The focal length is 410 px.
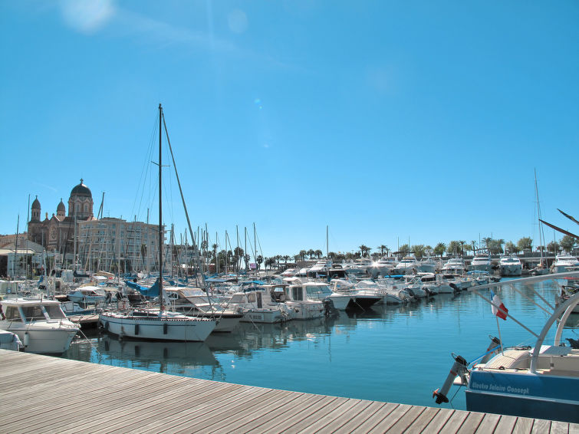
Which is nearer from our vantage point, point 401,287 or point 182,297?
point 182,297

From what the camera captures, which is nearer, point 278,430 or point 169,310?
point 278,430

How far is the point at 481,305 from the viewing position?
42.7m

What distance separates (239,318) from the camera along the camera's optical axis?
1113 inches

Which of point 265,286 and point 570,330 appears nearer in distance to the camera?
point 570,330

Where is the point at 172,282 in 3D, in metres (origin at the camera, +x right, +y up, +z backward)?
(-11.82, -6.60, -41.12)

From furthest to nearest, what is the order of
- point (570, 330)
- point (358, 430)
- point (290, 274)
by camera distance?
point (290, 274)
point (570, 330)
point (358, 430)

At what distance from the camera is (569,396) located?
8664mm

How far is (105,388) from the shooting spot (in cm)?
872

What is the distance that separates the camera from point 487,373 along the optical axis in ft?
32.1

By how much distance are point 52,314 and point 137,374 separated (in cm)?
1717

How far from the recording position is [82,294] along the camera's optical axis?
1646 inches

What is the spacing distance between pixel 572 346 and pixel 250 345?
636 inches

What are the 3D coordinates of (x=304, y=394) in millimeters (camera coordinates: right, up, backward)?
(294, -3407, -7836)

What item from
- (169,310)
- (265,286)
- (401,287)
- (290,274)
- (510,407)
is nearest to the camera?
(510,407)

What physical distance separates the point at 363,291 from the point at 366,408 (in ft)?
123

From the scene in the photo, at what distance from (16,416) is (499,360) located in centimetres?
1113

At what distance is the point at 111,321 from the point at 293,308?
1393 centimetres

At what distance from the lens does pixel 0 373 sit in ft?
34.6

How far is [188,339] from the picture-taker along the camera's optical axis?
2461cm

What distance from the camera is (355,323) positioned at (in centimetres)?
3244

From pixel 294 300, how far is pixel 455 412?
31.0m

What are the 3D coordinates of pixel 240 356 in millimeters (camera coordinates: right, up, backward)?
(-2600, -7372, -21625)
